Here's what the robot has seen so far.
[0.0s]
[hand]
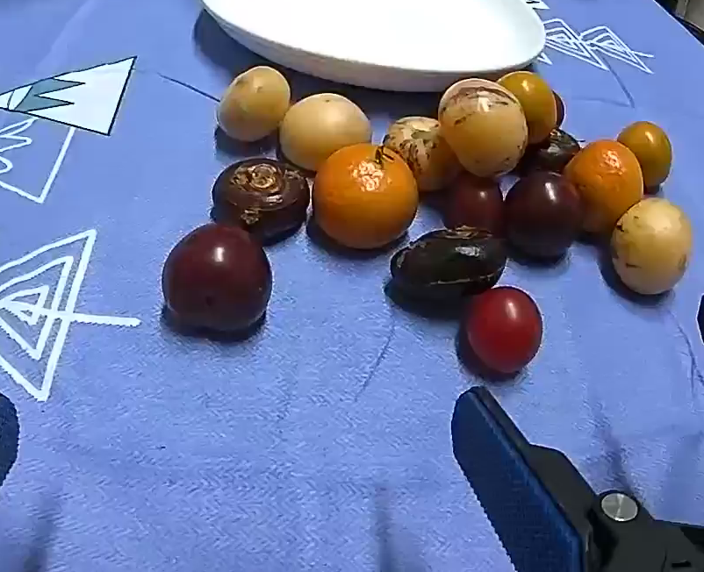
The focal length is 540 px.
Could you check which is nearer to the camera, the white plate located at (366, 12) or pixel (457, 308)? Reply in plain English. Between the white plate located at (366, 12) and pixel (457, 308), the one closer to the camera is pixel (457, 308).
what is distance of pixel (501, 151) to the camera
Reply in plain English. Judging by eye, pixel (501, 151) is 22cm from the camera.
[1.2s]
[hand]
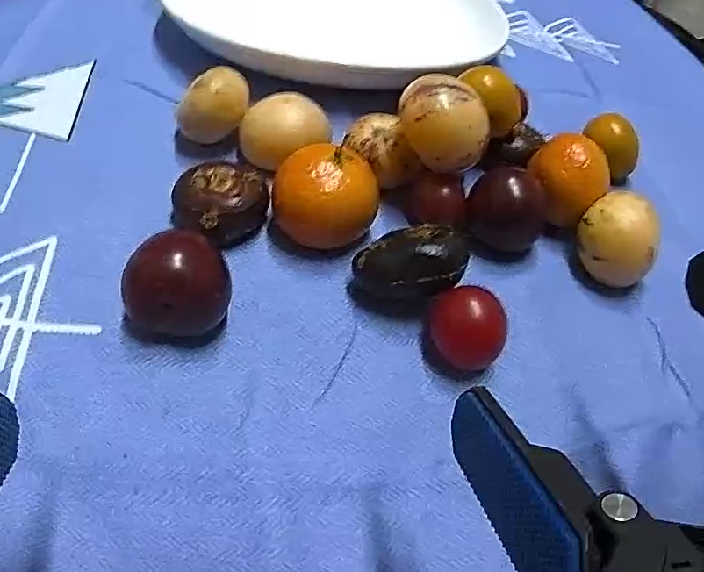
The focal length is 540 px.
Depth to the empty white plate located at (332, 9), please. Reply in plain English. The empty white plate located at (332, 9) sits 38cm from the camera.
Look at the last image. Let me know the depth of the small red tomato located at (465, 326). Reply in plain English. The depth of the small red tomato located at (465, 326) is 19cm.
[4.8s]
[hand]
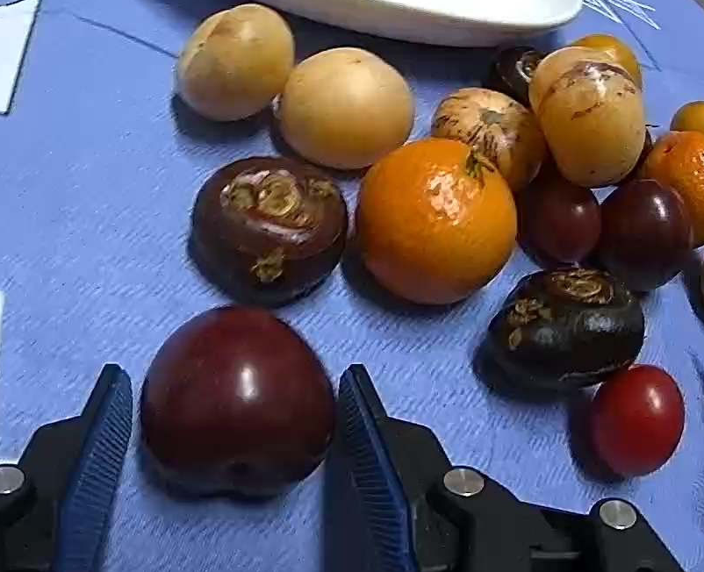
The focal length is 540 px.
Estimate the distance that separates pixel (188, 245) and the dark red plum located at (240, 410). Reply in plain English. A straight line from pixel (188, 245) to the dark red plum located at (240, 410) would be 7cm long.
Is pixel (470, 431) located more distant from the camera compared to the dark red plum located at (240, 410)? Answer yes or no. yes
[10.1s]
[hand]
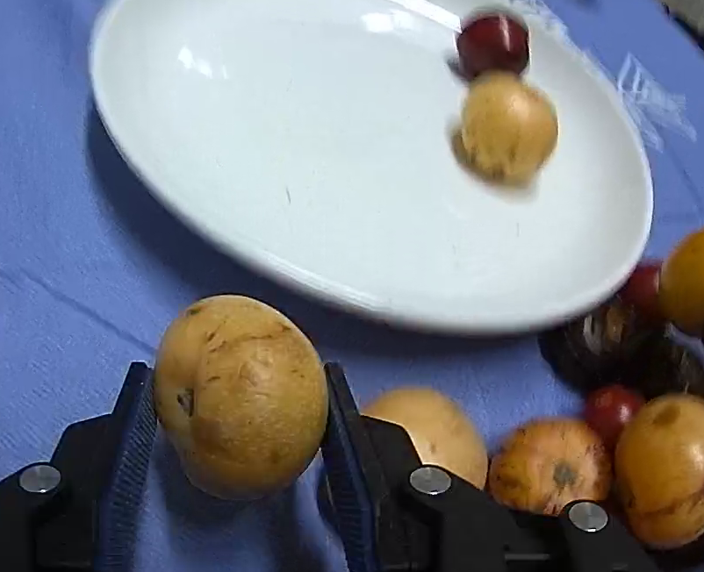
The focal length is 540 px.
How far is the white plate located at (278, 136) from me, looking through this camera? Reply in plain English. The depth of the white plate located at (278, 136) is 21cm.
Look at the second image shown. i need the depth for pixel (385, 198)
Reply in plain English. Seen from the camera, pixel (385, 198) lies at a depth of 26cm.
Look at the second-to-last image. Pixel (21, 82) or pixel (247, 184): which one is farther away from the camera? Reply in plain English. Given pixel (21, 82) and pixel (247, 184), the farther one from the lens is pixel (21, 82).
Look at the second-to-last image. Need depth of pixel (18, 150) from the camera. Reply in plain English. Looking through the camera, pixel (18, 150) is about 15cm away.
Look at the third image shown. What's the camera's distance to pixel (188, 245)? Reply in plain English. The camera is separated from pixel (188, 245) by 15cm.
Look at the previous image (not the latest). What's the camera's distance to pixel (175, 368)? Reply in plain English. Measured from the camera, pixel (175, 368) is 10cm away.
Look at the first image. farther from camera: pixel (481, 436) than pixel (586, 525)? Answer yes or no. yes
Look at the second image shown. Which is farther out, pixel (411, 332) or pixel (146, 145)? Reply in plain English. Of pixel (411, 332) and pixel (146, 145), the one sitting further away is pixel (146, 145).
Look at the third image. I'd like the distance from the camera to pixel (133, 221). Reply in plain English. From where the picture was taken, pixel (133, 221) is about 15cm away.
